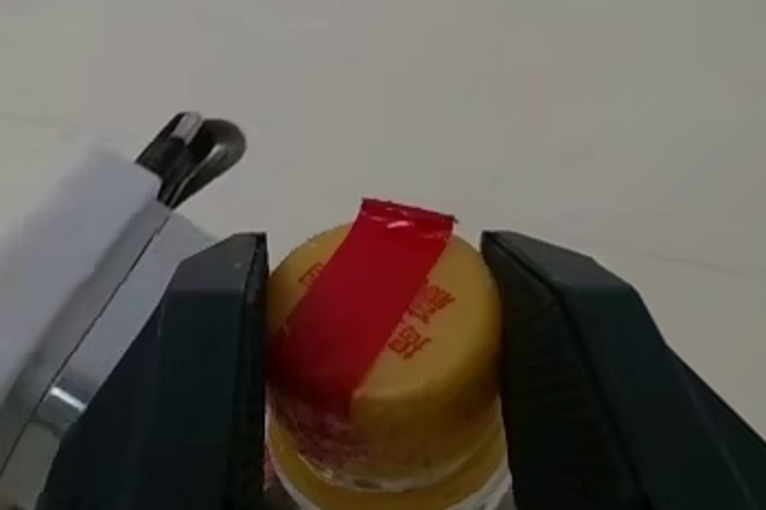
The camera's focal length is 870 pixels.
Q: What's the span of the red label strip along its longest direction? Give it in cm. Answer in a sentence.
A: My estimate is 2.4 centimeters.
Q: How wide is the red label strip, so I know how far to open the claw? Give it in cm. Answer in a sentence.
A: I'd say 1.0 centimeters.
Q: Give me the range from the camera to the bottle. Give it in cm. Answer in a sentence.
A: The depth is 9.4 centimeters.
